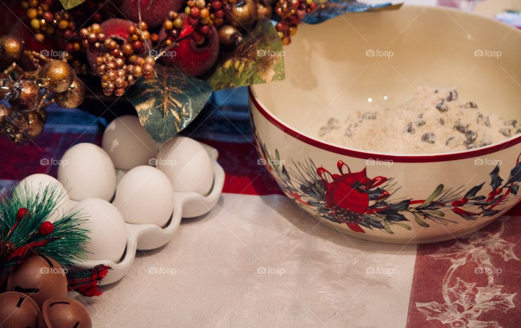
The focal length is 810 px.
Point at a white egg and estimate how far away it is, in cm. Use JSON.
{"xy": [103, 229], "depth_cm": 52.4}
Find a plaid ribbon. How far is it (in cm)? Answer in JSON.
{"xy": [87, 280], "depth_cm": 51.6}
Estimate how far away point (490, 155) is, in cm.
50.8
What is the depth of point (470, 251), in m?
0.55
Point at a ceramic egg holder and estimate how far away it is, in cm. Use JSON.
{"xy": [157, 232], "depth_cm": 55.6}
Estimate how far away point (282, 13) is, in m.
0.61
